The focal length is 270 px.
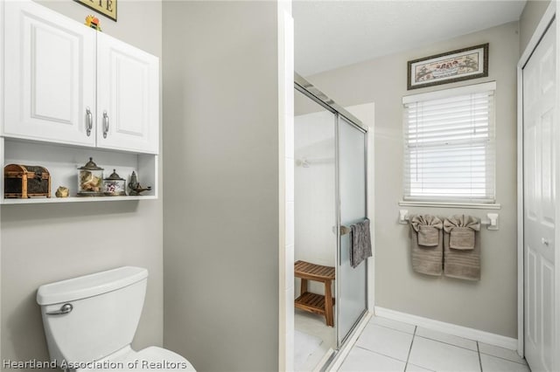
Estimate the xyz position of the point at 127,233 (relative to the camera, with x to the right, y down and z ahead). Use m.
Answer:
(-0.82, 0.26, 1.47)

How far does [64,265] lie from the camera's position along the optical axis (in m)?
1.23

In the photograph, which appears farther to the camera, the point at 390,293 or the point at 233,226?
the point at 390,293

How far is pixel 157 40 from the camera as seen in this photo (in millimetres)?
1606

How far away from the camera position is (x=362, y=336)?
7.57 ft

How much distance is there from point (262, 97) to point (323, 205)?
35.5 inches

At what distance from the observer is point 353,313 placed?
93.0 inches

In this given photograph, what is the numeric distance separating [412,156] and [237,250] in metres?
1.94

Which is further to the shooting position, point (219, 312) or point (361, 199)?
point (361, 199)

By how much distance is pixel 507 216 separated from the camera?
2148 millimetres

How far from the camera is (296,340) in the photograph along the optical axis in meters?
1.59

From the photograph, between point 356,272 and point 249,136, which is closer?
point 249,136

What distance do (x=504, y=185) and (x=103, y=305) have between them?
2757mm

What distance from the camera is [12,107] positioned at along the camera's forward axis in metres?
0.96

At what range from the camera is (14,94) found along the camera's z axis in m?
0.97

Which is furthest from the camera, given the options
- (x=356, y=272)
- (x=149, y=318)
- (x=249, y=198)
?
(x=356, y=272)

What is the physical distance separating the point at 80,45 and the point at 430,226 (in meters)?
2.59

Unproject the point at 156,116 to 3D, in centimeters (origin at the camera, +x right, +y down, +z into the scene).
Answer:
(-64, -36, 142)

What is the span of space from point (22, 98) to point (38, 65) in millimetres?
138

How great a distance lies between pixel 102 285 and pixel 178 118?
918mm

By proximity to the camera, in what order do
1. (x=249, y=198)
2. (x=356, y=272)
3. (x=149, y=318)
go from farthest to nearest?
(x=356, y=272) → (x=149, y=318) → (x=249, y=198)

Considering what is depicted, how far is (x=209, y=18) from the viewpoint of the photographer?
4.68ft

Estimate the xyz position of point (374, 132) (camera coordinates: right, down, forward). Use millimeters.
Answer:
(922, -527, 2689)
